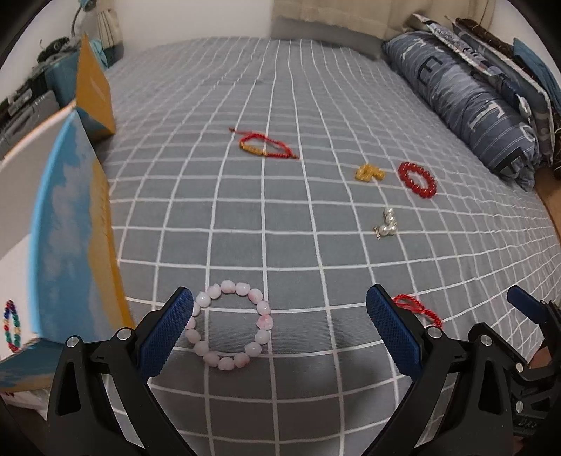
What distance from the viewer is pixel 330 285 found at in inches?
6.98

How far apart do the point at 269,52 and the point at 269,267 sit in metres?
0.878

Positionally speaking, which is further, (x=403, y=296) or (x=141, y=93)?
(x=141, y=93)

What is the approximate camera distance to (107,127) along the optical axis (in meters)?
0.249

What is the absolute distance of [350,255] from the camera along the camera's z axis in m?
0.195

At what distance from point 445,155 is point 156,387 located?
60.8cm

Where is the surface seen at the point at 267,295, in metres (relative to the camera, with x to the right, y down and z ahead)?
(-0.009, 0.053, 0.169)

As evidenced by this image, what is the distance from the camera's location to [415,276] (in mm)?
188

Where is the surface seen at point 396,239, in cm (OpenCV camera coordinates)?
(12.9, 1.0, 21.1)

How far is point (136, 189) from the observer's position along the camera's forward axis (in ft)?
0.702

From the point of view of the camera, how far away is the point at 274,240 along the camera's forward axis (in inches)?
7.73

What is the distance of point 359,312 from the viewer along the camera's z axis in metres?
0.164

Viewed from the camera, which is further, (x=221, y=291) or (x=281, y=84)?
(x=281, y=84)

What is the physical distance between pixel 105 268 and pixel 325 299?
0.190 meters

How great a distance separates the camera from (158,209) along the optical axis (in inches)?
7.95

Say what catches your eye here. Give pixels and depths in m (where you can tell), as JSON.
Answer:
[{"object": "open box", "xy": [75, 224]}, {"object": "red bead bracelet", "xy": [417, 180]}, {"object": "pink bead bracelet", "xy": [230, 332]}, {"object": "multicoloured bracelet", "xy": [11, 326]}, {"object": "grey checked bed cover", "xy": [280, 105], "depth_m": 0.379}]

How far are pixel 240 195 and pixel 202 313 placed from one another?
0.404ft

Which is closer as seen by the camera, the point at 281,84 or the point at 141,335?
the point at 141,335
